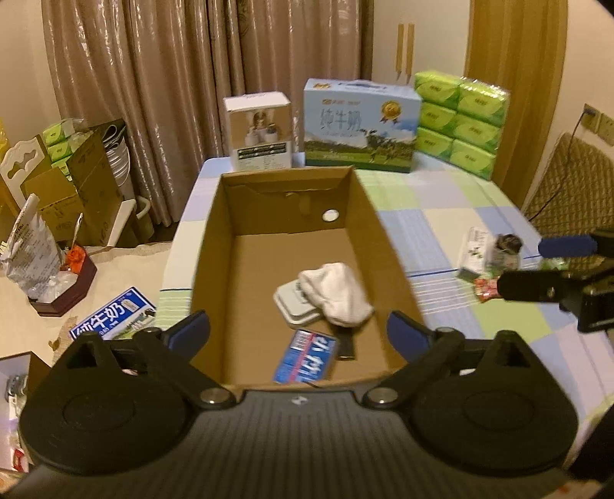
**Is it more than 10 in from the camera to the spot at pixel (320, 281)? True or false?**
true

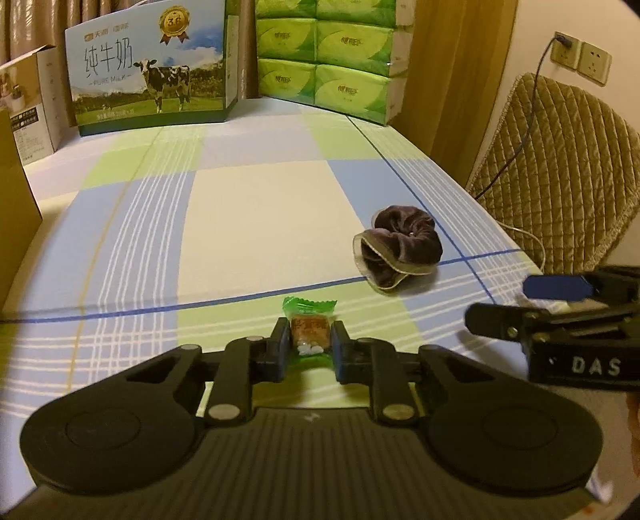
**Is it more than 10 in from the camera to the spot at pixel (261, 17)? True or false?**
true

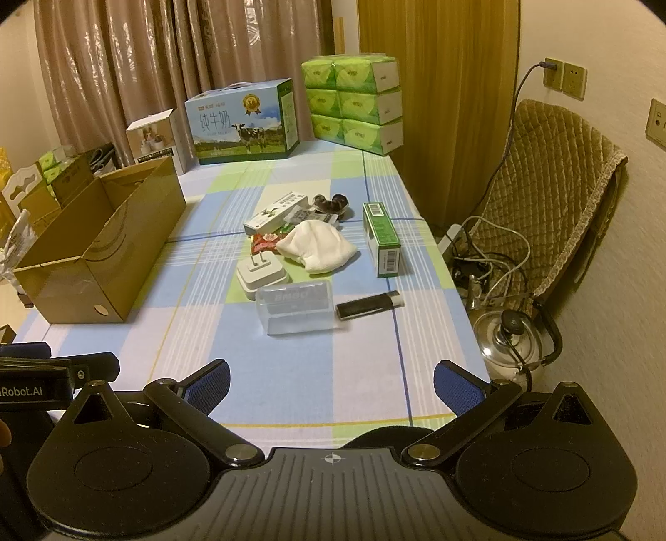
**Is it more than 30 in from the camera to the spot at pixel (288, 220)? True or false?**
false

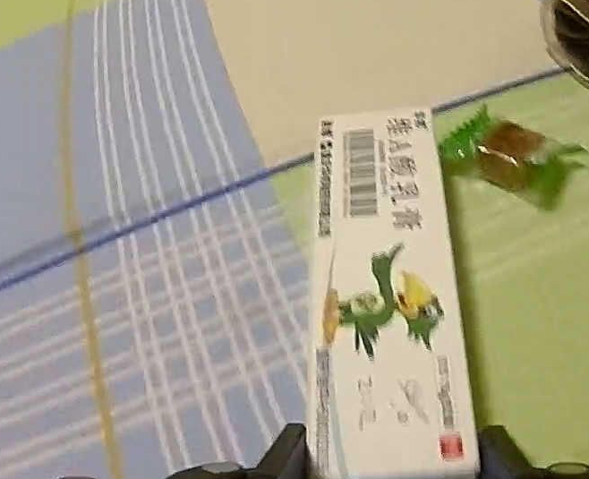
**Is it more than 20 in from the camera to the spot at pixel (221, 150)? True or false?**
false

